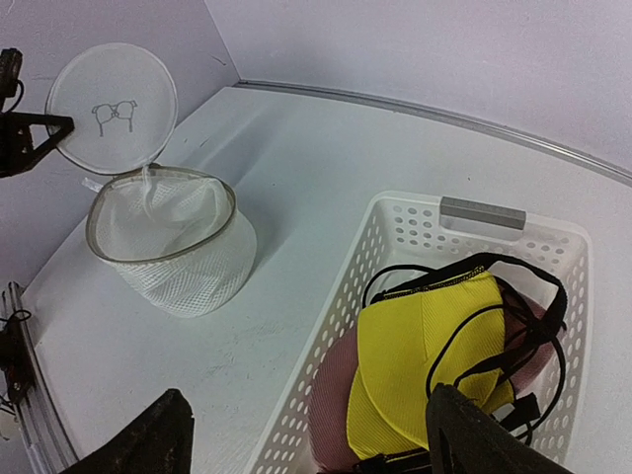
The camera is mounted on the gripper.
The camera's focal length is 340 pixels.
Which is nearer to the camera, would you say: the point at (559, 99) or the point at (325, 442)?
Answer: point at (325, 442)
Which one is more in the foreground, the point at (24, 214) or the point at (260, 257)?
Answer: point at (260, 257)
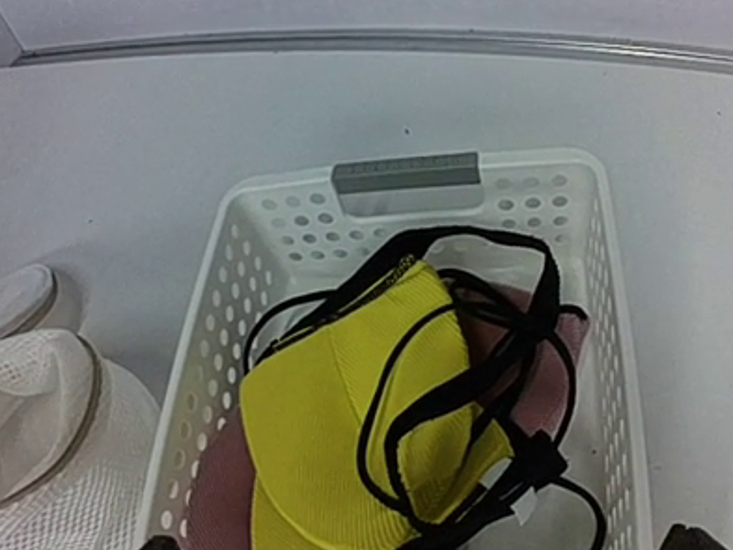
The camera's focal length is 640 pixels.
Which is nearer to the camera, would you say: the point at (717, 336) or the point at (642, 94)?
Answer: point at (717, 336)
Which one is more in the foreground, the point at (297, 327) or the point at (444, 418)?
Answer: point at (444, 418)
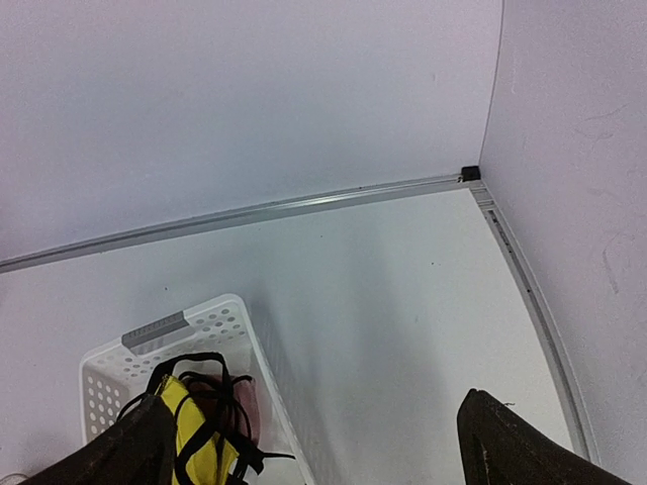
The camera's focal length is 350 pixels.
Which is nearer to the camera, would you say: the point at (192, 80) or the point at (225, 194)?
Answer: point at (192, 80)
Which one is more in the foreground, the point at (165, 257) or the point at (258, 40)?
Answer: point at (258, 40)
